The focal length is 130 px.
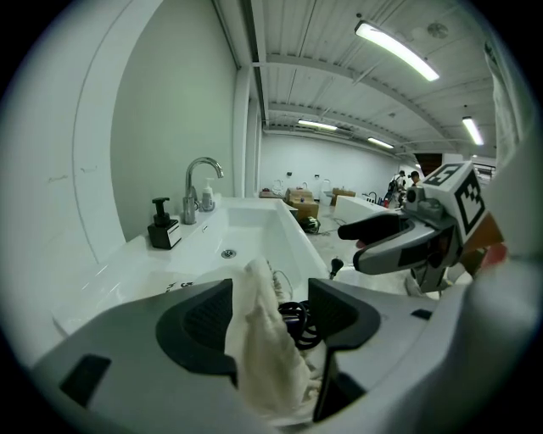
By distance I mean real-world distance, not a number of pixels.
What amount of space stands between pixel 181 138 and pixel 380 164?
6.66 metres

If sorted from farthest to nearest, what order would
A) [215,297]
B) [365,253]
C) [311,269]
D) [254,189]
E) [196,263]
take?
[254,189]
[196,263]
[311,269]
[365,253]
[215,297]

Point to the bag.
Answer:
(265, 342)

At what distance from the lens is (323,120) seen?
3.20 meters

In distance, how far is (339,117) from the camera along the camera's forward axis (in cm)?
288.3

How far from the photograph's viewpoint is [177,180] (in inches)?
24.43

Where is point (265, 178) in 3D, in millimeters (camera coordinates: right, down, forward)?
(-184, -1462, 4661)

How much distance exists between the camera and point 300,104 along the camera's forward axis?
273.6 centimetres

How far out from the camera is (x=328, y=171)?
4493 mm

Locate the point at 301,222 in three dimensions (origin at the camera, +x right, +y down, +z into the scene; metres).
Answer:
(0.600, 0.100, 2.457)

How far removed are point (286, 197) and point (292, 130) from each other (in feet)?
9.31

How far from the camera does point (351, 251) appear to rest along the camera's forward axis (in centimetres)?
180.4

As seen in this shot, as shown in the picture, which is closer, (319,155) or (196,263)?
(196,263)

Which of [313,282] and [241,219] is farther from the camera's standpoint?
[241,219]

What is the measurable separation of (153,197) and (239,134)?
1.51 meters

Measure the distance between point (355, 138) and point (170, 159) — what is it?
5.71m

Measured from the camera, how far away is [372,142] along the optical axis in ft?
12.56

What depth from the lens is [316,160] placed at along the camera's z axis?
4405 millimetres
